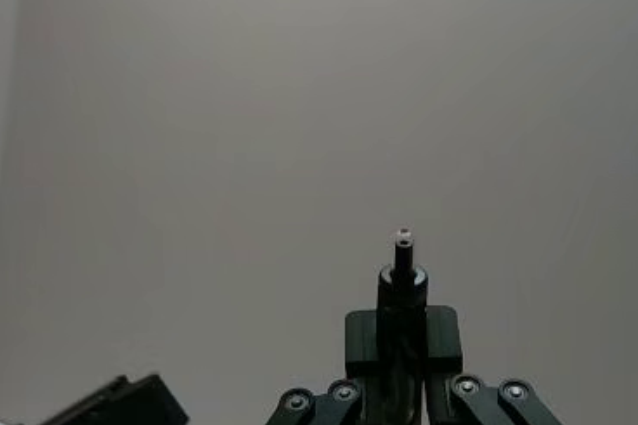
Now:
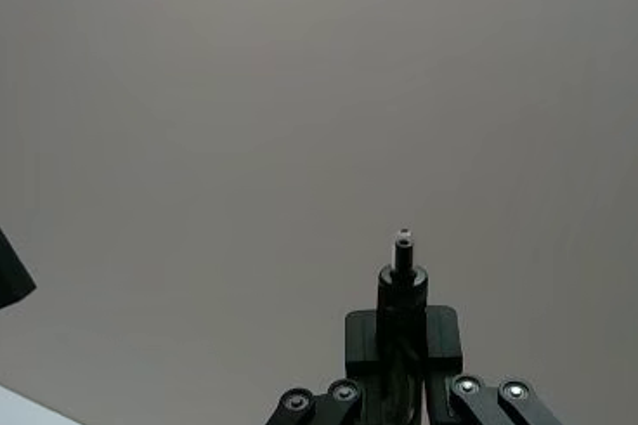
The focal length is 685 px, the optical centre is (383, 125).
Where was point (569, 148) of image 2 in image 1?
[606, 206]
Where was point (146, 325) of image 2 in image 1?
[230, 400]
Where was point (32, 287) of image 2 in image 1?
[184, 418]
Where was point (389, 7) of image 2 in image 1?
[425, 88]
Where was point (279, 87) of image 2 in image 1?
[332, 169]
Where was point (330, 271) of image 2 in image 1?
hidden
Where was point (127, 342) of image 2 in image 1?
[214, 417]
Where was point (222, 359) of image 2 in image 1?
out of view
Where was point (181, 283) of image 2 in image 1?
[258, 358]
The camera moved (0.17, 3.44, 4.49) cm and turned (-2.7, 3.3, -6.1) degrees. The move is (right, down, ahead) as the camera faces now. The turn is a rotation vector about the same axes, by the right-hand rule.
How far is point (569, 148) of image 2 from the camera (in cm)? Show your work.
In image 1: (606, 206)
Lens distortion: small
With the camera's turn undone = (606, 206) rotated by (2.7, -3.3, 6.1) degrees = (554, 193)
Shift in y = 193 - 148 = 45 px
Pixels from centre = 193 - 125 = 68 px
Depth = (focal length * move down - pixels from centre * move ahead) / shift = (685 * 3.44 - 68 * 4.49) / 45 = (2356.4 - 305.32) / 45 = 2051.08 / 45 = 45.6 cm
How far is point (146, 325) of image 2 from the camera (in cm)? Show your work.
In image 1: (230, 400)
Lens distortion: small
With the camera's turn undone = (230, 400) rotated by (2.7, -3.3, 6.1) degrees = (164, 347)
Shift in y = 347 - 325 = 22 px
Pixels from centre = 347 - 125 = 222 px
Depth = (focal length * move down - pixels from centre * move ahead) / shift = (685 * 3.44 - 222 * 4.49) / 22 = (2356.4 - 996.78) / 22 = 1359.62 / 22 = 61.8 cm
